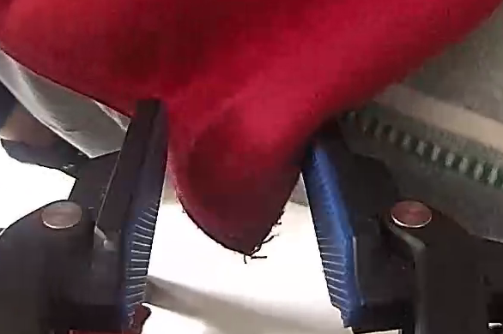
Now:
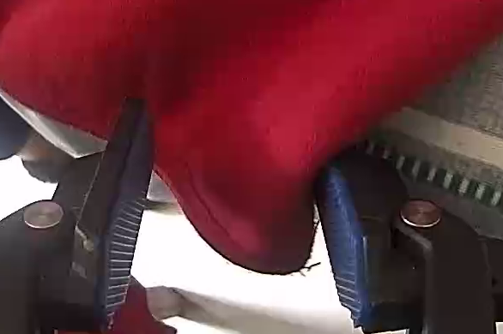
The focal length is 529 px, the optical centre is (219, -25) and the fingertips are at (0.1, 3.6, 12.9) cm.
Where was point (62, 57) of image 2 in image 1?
[72, 29]
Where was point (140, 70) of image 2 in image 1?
[150, 44]
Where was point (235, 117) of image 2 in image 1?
[232, 96]
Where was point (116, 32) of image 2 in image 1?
[127, 7]
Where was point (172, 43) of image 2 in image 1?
[180, 25]
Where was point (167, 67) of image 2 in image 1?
[174, 44]
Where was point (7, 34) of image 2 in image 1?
[16, 6]
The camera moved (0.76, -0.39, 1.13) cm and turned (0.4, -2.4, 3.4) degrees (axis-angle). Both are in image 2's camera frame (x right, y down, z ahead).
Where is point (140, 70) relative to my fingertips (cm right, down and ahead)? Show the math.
Match in image 1: (150, 44)
Lens distortion: small
Corrected for the turn = (150, 44) rotated by (-0.4, 2.4, -3.4) degrees = (177, 51)
Parallax in x = 177 - 140 = 37 px
Pixels from centre = 177 - 219 = -42 px
Depth = (focal length * move right - pixels from centre * move ahead) / parallax = (529 * 0.76 - (-42) * 1.13) / 37 = (402.04 - (-47.46)) / 37 = 449.5 / 37 = 12.1 cm
Right of the camera = (x - centre x) * depth / focal length = (140 - 219) * 12.1 / 529 = -1.8 cm
Down from the camera = (y - centre y) * depth / focal length = (70 - (-25)) * 12.1 / 529 = 2.2 cm
From the fingertips = (right, down, depth) - fingertips = (-1.8, 2.2, 12.1) - (0.1, 3.6, 12.9) = (-1.9, -1.4, -0.8) cm
Between the fingers? maybe
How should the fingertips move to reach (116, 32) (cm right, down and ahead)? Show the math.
Match in image 1: (127, 7)
Lens distortion: small
Corrected for the turn = (127, 7) rotated by (-0.4, 2.4, -3.4) degrees = (152, 15)
Parallax in x = 152 - 116 = 36 px
Pixels from centre = 152 - 219 = -67 px
Depth = (focal length * move right - pixels from centre * move ahead) / parallax = (529 * 0.76 - (-67) * 1.13) / 36 = (402.04 - (-75.71)) / 36 = 477.75 / 36 = 13.3 cm
Right of the camera = (x - centre x) * depth / focal length = (116 - 219) * 13.3 / 529 = -2.6 cm
Down from the camera = (y - centre y) * depth / focal length = (32 - (-25)) * 13.3 / 529 = 1.4 cm
From the fingertips = (right, down, depth) - fingertips = (-2.6, 1.4, 13.3) - (0.1, 3.6, 12.9) = (-2.7, -2.2, 0.4) cm
Between the fingers? no
